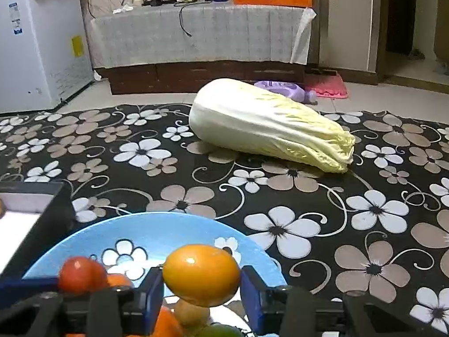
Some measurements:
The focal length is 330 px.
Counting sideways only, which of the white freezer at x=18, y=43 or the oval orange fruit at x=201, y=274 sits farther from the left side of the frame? the oval orange fruit
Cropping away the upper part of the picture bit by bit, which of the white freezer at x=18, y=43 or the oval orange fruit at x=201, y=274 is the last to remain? the oval orange fruit
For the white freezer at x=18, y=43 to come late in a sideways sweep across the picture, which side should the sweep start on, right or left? right
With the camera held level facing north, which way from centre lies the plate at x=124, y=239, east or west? west
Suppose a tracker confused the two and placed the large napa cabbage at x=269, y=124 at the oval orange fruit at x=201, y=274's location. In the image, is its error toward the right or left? left
